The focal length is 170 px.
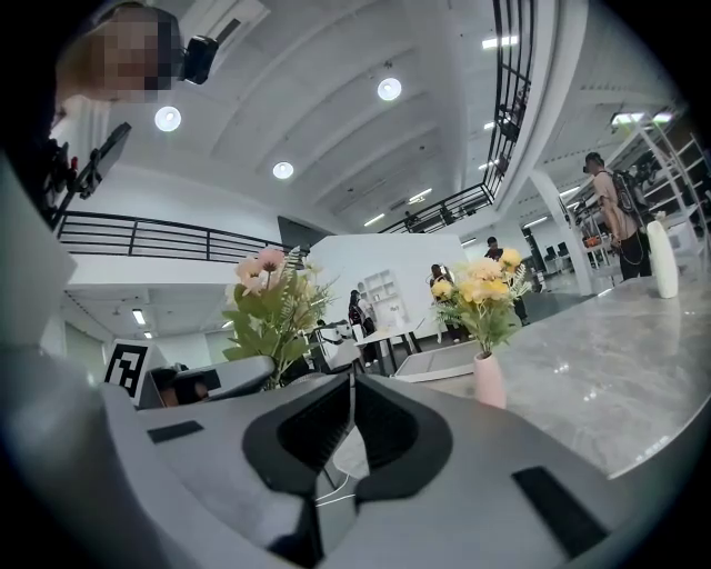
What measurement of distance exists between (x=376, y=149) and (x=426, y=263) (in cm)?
424.1

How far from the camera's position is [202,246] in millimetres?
2622

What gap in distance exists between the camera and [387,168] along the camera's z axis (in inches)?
208.74

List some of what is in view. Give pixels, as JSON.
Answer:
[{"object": "vase", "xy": [487, 382]}]

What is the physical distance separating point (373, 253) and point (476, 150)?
18.287 feet

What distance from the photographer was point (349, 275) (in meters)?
4.321

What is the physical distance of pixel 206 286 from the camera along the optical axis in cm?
258.0

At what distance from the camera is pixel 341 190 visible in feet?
19.385

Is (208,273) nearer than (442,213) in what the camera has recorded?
Yes

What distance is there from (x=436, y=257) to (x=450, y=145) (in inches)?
184.98

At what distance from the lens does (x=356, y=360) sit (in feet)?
5.331

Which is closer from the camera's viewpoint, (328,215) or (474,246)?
(474,246)

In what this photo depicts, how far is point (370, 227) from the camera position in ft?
27.525

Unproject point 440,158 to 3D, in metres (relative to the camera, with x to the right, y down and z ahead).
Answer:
(3.175, -4.898, 4.957)

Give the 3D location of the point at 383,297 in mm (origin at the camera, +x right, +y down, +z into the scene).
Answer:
(661, 191, 3891)

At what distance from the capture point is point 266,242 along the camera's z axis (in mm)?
3901

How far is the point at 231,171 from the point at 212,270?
295.8 centimetres

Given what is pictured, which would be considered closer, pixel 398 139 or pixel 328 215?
pixel 398 139
